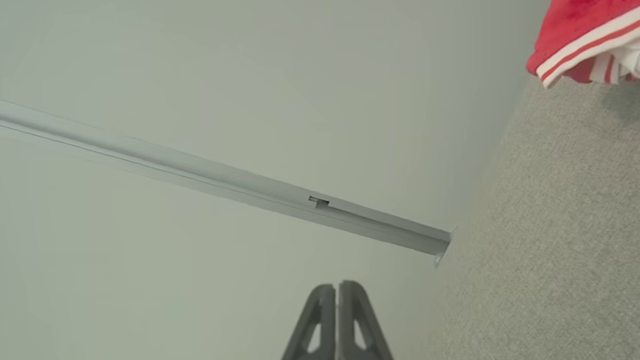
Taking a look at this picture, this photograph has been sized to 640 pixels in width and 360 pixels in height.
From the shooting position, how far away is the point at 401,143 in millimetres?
709

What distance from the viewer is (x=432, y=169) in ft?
2.362

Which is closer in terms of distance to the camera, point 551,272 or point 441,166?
point 551,272

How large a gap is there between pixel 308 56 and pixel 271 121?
0.372 ft

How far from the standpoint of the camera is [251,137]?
0.713m

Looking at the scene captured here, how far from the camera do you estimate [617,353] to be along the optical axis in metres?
0.175

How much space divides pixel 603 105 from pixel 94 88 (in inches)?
27.12

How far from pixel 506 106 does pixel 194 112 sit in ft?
1.604

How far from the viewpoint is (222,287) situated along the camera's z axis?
811 mm

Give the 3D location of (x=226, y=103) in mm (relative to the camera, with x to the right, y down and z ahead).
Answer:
(-147, -117, 698)

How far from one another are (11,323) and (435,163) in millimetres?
908

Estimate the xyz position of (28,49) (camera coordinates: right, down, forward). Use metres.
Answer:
(-0.441, -0.195, 0.684)

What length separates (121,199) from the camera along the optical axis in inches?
30.07

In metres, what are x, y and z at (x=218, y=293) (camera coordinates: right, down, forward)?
(-0.201, 0.221, 0.815)

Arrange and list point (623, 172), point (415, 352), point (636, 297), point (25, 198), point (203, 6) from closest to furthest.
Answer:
1. point (636, 297)
2. point (623, 172)
3. point (415, 352)
4. point (203, 6)
5. point (25, 198)

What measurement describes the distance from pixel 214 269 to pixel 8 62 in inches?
18.02

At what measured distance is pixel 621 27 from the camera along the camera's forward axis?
0.593 feet

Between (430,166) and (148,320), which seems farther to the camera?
(148,320)

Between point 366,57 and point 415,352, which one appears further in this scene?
point 366,57

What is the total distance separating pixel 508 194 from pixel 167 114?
0.550m

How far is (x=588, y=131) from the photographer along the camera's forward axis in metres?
0.262

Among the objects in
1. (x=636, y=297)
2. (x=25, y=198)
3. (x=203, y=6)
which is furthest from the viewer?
(x=25, y=198)

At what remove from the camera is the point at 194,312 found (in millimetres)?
830
